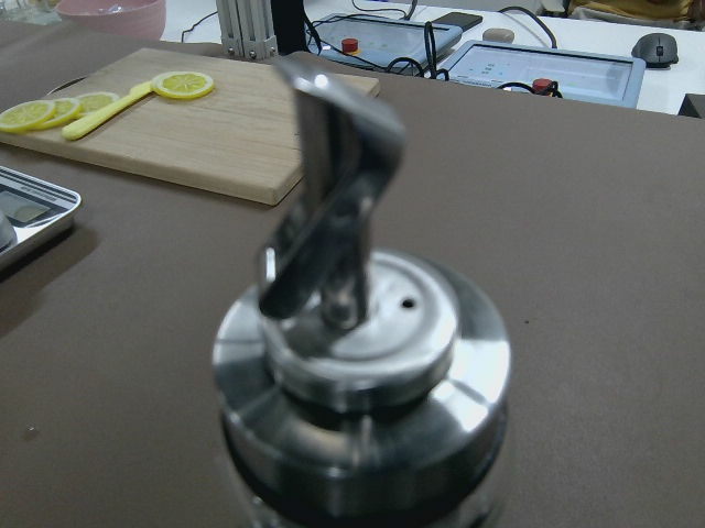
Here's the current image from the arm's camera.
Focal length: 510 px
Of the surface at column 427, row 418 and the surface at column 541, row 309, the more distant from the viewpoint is the surface at column 541, row 309.
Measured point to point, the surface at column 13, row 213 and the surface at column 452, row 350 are 39.7 centimetres apart.
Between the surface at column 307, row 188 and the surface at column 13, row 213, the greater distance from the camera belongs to the surface at column 13, row 213.
